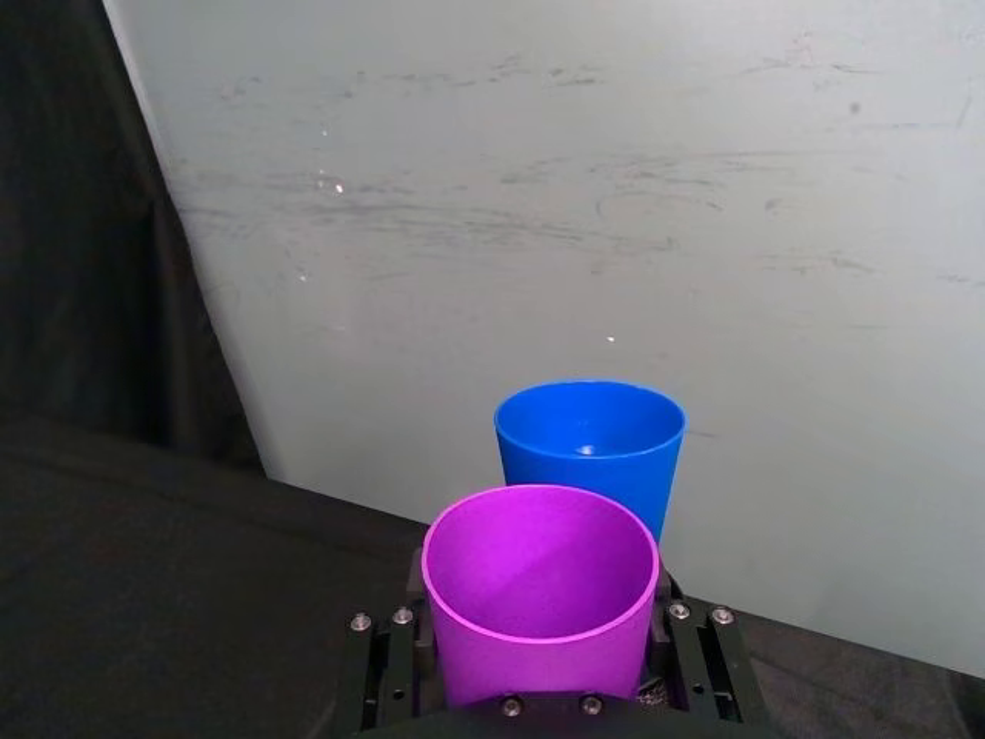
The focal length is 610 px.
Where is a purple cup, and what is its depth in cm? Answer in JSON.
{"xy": [542, 573], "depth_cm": 16.0}
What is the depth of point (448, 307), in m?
0.678
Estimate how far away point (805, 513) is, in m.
0.581
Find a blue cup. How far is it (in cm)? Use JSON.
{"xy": [607, 438], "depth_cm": 22.4}
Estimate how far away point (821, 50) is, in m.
0.425
